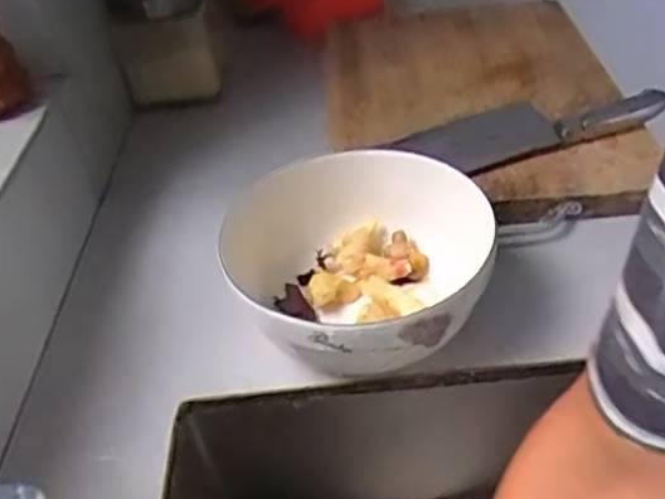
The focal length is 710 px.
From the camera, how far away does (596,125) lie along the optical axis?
0.685 meters

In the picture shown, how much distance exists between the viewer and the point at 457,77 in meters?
0.814

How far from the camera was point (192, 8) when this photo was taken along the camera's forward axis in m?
0.826

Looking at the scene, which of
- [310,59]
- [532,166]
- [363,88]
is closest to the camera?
[532,166]

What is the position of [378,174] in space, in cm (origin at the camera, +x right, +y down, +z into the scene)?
(3.9, -6.4, 60.1)

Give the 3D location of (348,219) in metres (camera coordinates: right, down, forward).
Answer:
(0.014, -0.026, 0.608)

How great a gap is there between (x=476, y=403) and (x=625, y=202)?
0.232m

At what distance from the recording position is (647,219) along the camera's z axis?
0.920 ft

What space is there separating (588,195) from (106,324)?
43.6 cm

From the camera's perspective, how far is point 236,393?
53.5cm

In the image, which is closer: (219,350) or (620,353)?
(620,353)

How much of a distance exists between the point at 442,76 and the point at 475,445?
1.434 feet

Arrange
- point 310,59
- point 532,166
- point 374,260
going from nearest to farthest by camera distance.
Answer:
point 374,260 → point 532,166 → point 310,59

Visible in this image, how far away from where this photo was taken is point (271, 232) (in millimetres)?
585

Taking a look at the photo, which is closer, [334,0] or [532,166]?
[532,166]

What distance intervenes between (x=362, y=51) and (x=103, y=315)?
1.631 ft

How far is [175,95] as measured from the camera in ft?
2.897

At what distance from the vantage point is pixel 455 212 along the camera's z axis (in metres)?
0.593

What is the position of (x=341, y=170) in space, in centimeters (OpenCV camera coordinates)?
(0.8, -6.7, 59.8)

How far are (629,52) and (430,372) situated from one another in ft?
3.477

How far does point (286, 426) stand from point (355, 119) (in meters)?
0.359

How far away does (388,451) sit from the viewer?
1.924 ft
